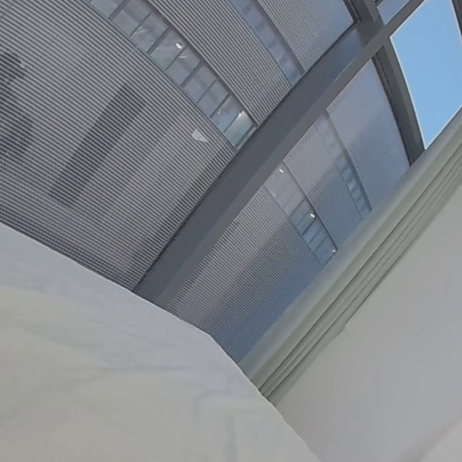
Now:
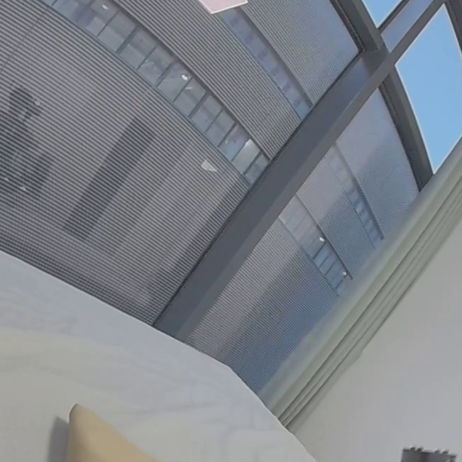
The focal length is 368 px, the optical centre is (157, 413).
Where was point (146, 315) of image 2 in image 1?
[127, 281]
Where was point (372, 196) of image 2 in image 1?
[362, 169]
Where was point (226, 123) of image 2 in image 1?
[219, 93]
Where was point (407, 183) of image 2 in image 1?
[397, 157]
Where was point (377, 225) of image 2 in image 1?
[366, 198]
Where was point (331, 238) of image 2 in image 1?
[320, 210]
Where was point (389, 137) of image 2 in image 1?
[382, 111]
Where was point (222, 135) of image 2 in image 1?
[215, 105]
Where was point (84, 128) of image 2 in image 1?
[67, 89]
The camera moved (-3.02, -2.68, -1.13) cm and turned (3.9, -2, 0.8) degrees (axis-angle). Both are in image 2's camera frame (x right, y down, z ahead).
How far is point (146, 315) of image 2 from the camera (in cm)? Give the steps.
Match in image 1: (127, 281)
Lens distortion: small
Without the rotation = (127, 281) rotated by (-3.9, 2, -0.8) degrees = (139, 309)
Parallax in x = 139 - 146 = -7 px, too small to triangulate
Estimated depth: about 156.8 cm
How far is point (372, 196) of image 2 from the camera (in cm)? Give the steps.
Match in image 1: (362, 169)
Lens distortion: too large to triangulate
Estimated depth: about 157.8 cm
